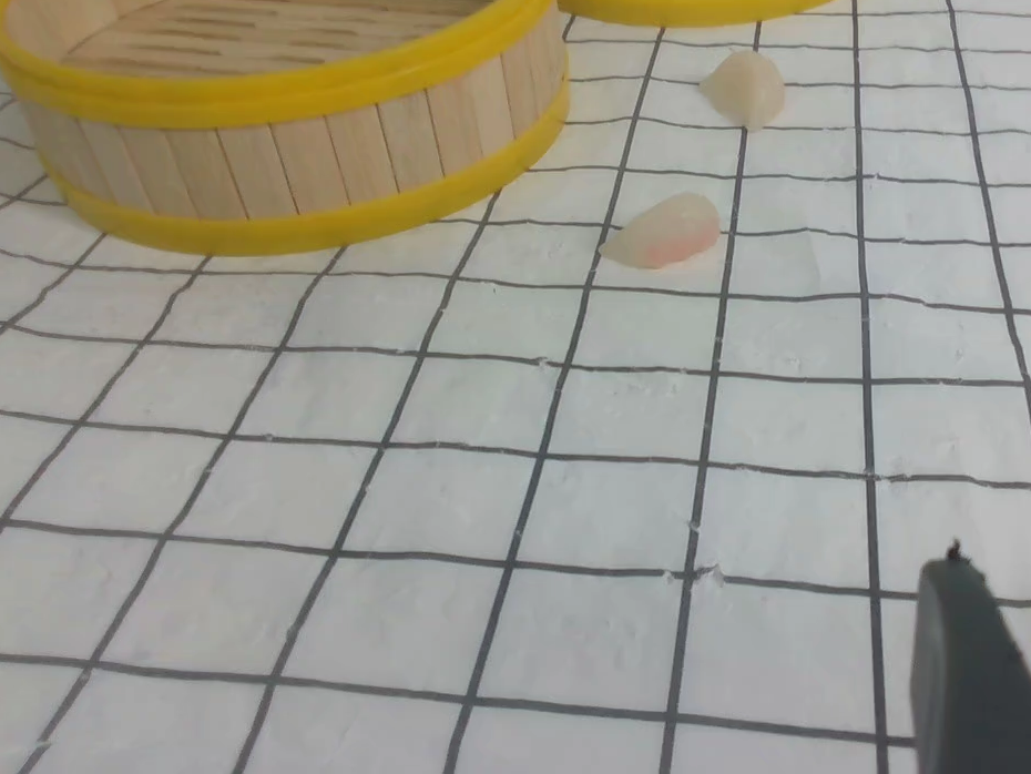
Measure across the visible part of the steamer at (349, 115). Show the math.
Actual span ≈ 20.6 cm
Endpoints: (23, 115), (567, 115)
Span in pixels = 567 − 23 = 544 px
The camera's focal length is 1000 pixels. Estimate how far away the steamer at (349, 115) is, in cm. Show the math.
Distance = focal length × actual span / span in pixels = 1000 × 20.6 / 544 = 37.9 cm
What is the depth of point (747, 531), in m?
0.274
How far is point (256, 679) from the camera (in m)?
0.250
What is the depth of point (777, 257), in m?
0.360
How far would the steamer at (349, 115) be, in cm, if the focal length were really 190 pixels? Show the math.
Distance = focal length × actual span / span in pixels = 190 × 20.6 / 544 = 7.2 cm
